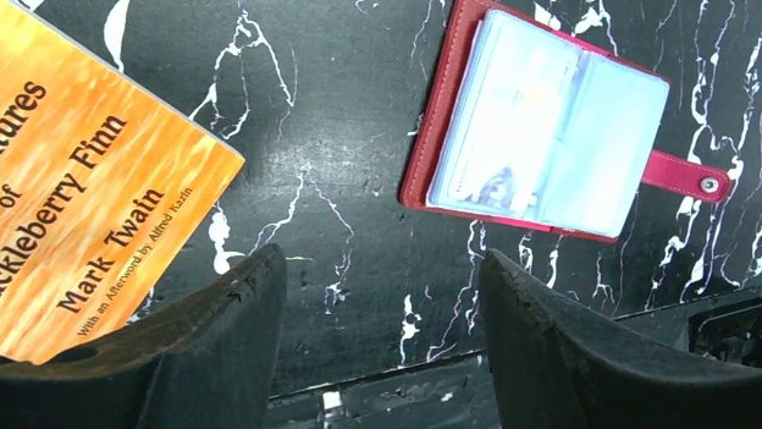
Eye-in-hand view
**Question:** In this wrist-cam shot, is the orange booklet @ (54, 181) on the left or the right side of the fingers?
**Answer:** Left.

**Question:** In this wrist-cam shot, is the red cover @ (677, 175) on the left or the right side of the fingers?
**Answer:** Right.

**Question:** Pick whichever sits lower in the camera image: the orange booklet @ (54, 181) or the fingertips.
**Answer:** The fingertips.

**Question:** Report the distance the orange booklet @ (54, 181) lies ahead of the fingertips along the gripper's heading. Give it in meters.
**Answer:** 0.033 m.

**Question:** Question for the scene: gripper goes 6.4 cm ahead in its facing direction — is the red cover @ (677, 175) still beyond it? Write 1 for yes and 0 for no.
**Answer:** 1

